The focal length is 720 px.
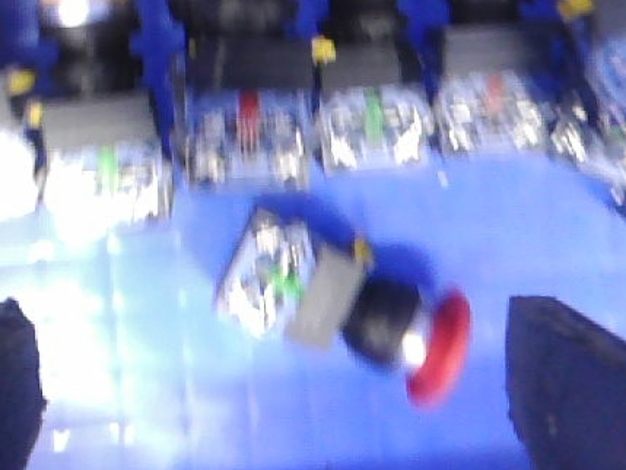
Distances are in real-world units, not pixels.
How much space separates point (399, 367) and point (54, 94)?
0.436 feet

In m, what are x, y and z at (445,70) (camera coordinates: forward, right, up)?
(0.211, 0.039, 0.048)

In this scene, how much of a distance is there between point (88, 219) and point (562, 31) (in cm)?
14.7

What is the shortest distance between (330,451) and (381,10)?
0.150 metres

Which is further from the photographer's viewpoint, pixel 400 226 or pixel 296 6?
pixel 400 226

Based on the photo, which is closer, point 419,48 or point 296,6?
point 296,6

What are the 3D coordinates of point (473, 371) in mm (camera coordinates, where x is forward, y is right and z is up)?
(259, 55, -47)

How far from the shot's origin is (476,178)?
0.243 meters

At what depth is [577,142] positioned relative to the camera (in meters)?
0.218

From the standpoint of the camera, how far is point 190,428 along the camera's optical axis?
0.257 metres

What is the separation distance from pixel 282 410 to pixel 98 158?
0.362 ft

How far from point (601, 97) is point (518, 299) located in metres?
0.108

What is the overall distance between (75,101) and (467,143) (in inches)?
4.54

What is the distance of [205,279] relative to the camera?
9.57 inches

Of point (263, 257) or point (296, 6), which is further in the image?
point (263, 257)

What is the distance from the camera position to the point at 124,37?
0.656ft

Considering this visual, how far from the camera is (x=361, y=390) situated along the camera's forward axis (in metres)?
0.255

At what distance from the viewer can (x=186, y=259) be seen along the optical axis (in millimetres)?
241

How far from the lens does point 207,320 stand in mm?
247

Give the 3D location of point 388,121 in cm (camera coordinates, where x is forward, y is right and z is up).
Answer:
(21.2, 2.2, 3.3)

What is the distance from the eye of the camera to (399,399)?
258 mm
